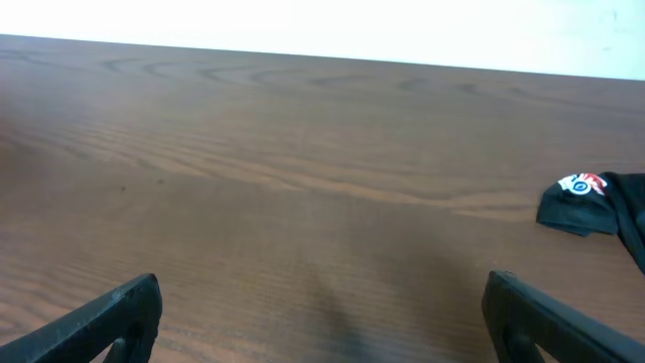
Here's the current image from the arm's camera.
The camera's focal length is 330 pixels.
gripper to the black fabric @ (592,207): go left or go right? -> right
The black fabric is how far from the camera? Give it in cm. -> about 29 cm
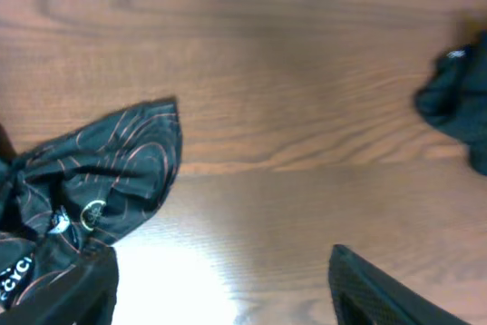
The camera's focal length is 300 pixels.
gripper to the black fabric @ (464,101): go left or go right? -> right
The black fabric @ (464,101) is how far from the camera? Give it in cm. -> about 38 cm
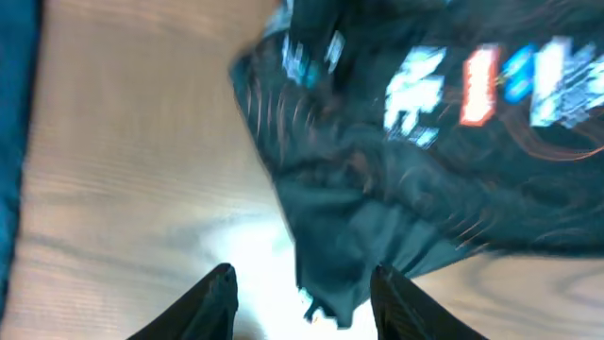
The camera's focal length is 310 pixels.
gripper to the black fabric @ (393,203): go left or go right? -> right
The black fabric @ (393,203) is how far from the camera? Give it in cm. -> about 31 cm
